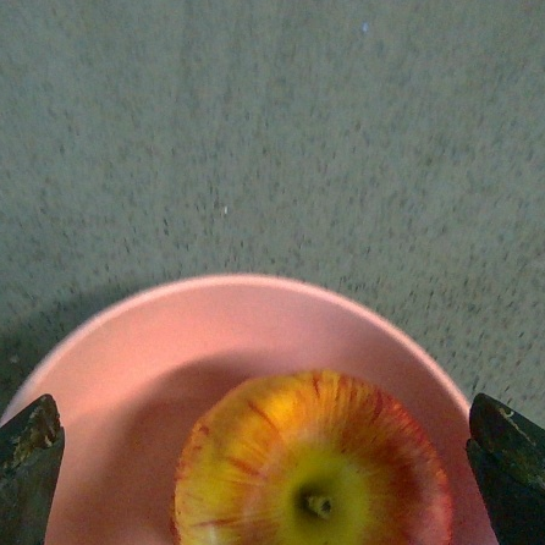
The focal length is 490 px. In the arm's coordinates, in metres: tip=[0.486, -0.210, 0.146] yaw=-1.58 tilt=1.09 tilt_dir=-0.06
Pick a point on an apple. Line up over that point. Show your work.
Apple: at (313, 482)
Where the gripper would land: (240, 426)
Offset right in the picture ≈ 0.017 m
Offset up in the picture ≈ -0.012 m
Picture right, in the arm's axes = (cos(yaw), sin(yaw)) = (cos(-1.58), sin(-1.58)) = (-0.009, -1.000)
Picture up, in the arm's axes = (-sin(yaw), cos(yaw)) = (1.000, -0.009)
Move = offset right · picture right + offset up · picture up = 0.017 · (-0.009, -1.000) + (-0.012) · (1.000, -0.009) = (-0.012, -0.017) m
Goal = tip + move = (0.486, -0.210) + (-0.012, -0.017) = (0.474, -0.227) m
Distance to move = √((-0.012)² + (-0.017)²) = 0.021 m
Lined up to begin with (within 0.02 m)? 0.021 ≥ 0.02, so no
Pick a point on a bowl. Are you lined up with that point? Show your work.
Bowl: at (128, 379)
Where the gripper would land: (240, 426)
Offset right in the picture ≈ -0.028 m
Offset up in the picture ≈ 0.022 m
Picture right, in the arm's axes = (cos(yaw), sin(yaw)) = (cos(-1.58), sin(-1.58)) = (-0.009, -1.000)
Picture up, in the arm's axes = (-sin(yaw), cos(yaw)) = (1.000, -0.009)
Move = offset right · picture right + offset up · picture up = -0.028 · (-0.009, -1.000) + 0.022 · (1.000, -0.009) = (0.022, 0.028) m
Goal = tip + move = (0.486, -0.210) + (0.022, 0.028) = (0.508, -0.182) m
Distance to move = √(0.022² + 0.028²) = 0.036 m
Lined up (within 0.02 m)? 0.036 ≥ 0.02, so no
